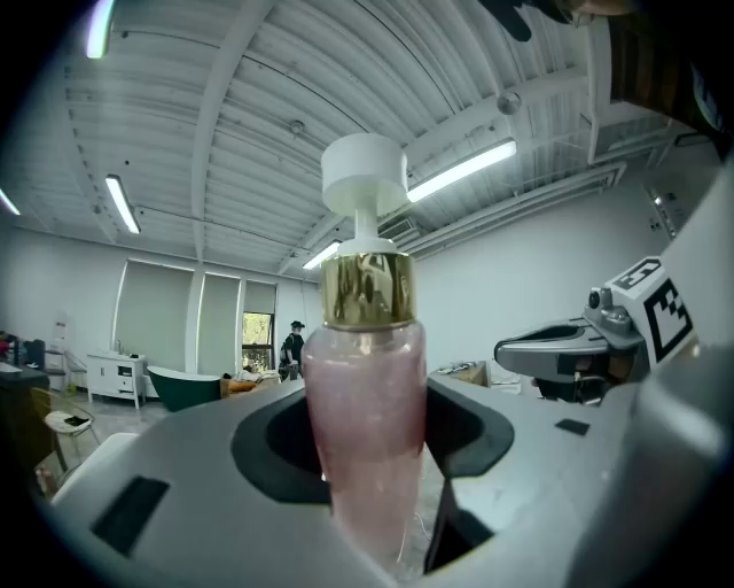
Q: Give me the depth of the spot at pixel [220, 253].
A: Roughly 274.5 centimeters.
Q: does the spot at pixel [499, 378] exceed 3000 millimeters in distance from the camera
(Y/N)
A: N.
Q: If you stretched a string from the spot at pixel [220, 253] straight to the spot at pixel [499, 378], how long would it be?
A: Roughly 498.4 centimeters.
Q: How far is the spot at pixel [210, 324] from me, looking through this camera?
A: Roughly 262.4 centimeters.
